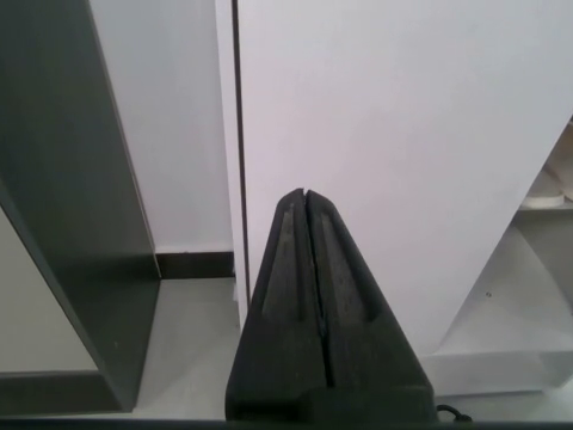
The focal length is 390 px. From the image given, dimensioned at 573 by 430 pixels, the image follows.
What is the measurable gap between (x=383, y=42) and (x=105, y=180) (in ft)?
1.423

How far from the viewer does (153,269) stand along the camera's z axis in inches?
31.30

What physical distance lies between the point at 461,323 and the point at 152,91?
608 mm

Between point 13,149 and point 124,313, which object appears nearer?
point 13,149

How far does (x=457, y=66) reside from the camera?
0.292 metres

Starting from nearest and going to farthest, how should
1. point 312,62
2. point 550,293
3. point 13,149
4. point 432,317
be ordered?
point 312,62 → point 13,149 → point 432,317 → point 550,293

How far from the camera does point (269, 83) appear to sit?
28.6cm

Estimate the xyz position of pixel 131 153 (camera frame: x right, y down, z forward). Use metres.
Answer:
(-0.265, -0.105, 0.662)

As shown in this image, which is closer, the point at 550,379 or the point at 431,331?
the point at 431,331

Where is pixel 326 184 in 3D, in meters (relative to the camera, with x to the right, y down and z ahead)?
(0.035, -0.027, 0.354)

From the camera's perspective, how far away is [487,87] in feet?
1.003

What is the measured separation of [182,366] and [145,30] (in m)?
0.567

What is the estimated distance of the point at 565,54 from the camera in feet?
0.965

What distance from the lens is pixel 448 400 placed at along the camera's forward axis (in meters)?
0.693

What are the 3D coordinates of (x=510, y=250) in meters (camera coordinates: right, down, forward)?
(0.418, 0.066, 0.748)

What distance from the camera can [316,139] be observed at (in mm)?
322

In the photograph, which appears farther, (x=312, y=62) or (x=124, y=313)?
(x=124, y=313)

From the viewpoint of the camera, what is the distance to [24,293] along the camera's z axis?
414 millimetres

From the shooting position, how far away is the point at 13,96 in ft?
1.141

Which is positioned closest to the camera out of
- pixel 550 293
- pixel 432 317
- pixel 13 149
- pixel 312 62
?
pixel 312 62

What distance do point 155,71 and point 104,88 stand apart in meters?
0.078

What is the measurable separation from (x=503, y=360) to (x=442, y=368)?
0.106 m

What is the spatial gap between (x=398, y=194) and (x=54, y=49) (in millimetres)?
392
